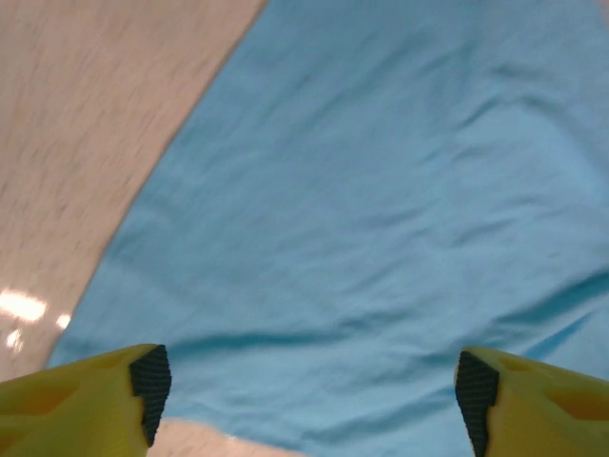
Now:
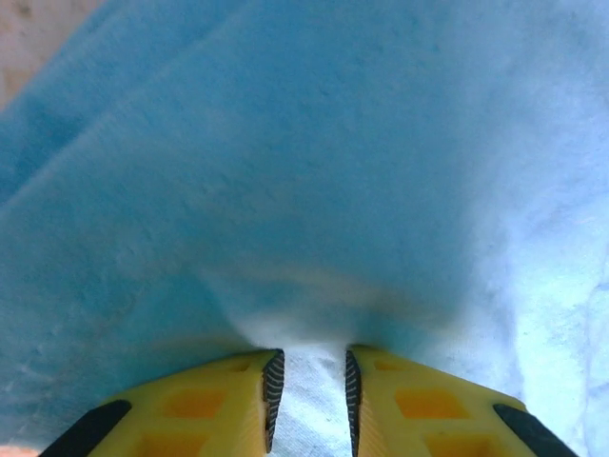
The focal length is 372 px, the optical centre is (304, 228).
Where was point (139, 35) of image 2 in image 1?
[192, 126]
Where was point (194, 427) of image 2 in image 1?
on the gripper
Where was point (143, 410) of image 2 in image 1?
on the gripper
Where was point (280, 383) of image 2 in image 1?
on the gripper
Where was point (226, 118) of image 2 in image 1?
[216, 143]
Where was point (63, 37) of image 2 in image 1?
[175, 129]
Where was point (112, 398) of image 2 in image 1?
on the gripper
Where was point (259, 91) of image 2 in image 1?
[223, 135]
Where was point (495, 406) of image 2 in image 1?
on the gripper
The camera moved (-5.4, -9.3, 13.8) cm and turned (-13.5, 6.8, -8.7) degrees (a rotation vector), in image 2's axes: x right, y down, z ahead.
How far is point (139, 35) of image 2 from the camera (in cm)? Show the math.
Same point in image 1: (192, 126)
Lens distortion: small
Corrected for the turn = (192, 126) rotated by (13.5, -6.8, 8.7) degrees = (153, -7)
Shift in y = -7 − 35 = -42 px
Pixels from centre = -7 − 228 = -235 px
Depth = (focal length × move down − pixels from centre × move ahead) / shift = (372 × (-9.3) − (-235) × 13.8) / (-42) = (-3459.6 − (-3243)) / (-42) = -216.6 / (-42) = 5.2 cm
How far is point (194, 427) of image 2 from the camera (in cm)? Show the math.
Same point in image 1: it moves with the camera, so can't triangulate
Depth ≈ 5.7 cm
